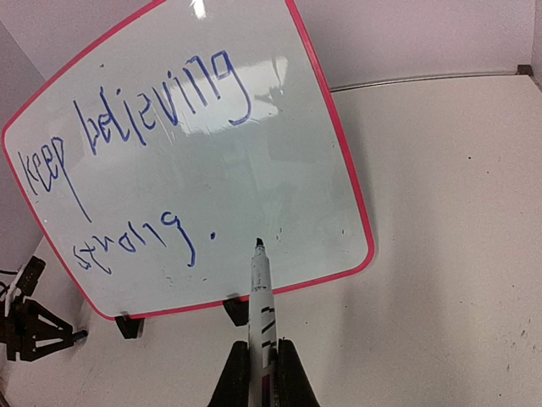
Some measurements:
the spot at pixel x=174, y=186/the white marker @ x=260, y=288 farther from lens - The spot at pixel x=174, y=186
